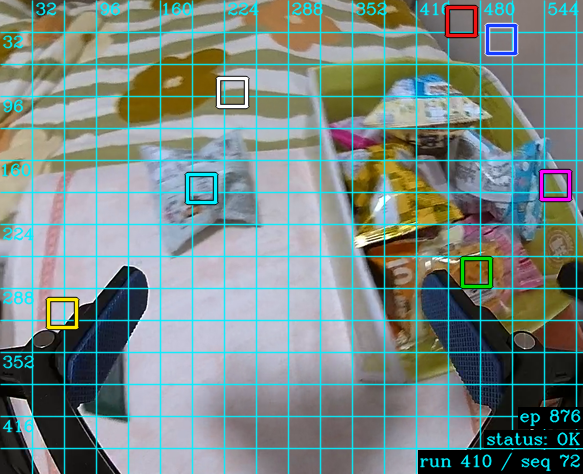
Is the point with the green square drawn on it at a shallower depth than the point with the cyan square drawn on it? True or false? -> True
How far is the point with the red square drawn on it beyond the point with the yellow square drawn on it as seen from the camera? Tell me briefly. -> The point with the red square drawn on it is 61.4 cm farther back.
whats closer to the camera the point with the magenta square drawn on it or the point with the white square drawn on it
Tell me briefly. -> The point with the magenta square drawn on it is closest.
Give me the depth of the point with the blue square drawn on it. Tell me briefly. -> Around 75.5 cm.
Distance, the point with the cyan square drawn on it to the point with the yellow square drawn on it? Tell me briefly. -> Close to 22.4 cm.
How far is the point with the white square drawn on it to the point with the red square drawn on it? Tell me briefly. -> 96.9 cm or so.
